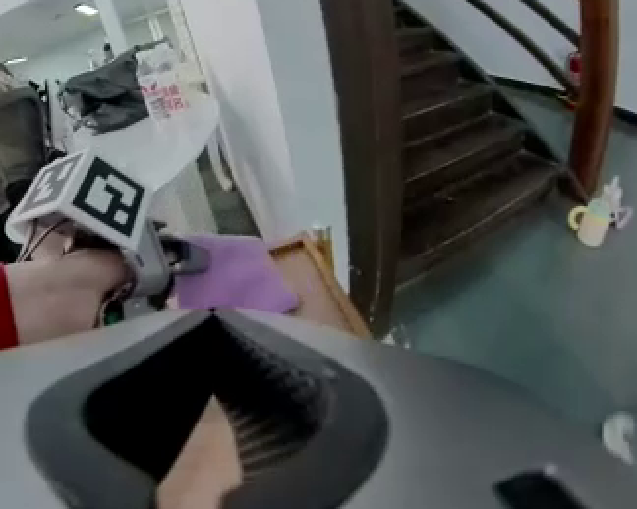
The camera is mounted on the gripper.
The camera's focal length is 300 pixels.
(1) I'd like the distance from the camera to the spot at pixel (352, 325).
Solution: About 31.1 cm
(2) The spot at pixel (162, 185) from the spot at pixel (352, 325), distance?
Solution: About 34.2 cm
(3) In three-dimensional space, how far apart are the spot at pixel (433, 36) and the spot at pixel (345, 18)?
Solution: About 151.0 cm
(4) quick check: the spot at pixel (34, 113) or the spot at pixel (162, 185) closer to cam?
Solution: The spot at pixel (162, 185)
(5) What depth does the camera see the spot at pixel (345, 18) at?
Solution: About 37.9 cm
(6) I'm trying to tell which is farther from the camera, the spot at pixel (130, 201) or the spot at pixel (433, 36).
Solution: The spot at pixel (433, 36)
